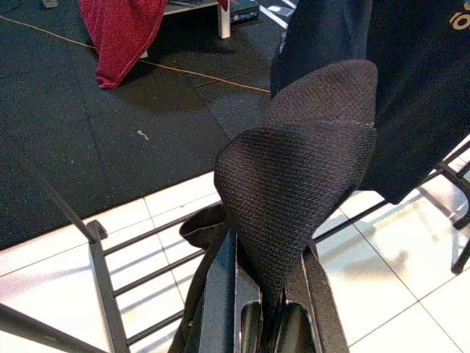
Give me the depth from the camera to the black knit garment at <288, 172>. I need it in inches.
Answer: 2.7 inches
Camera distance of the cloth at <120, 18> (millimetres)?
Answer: 1103 millimetres
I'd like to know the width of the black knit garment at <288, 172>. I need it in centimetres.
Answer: 3.2 centimetres
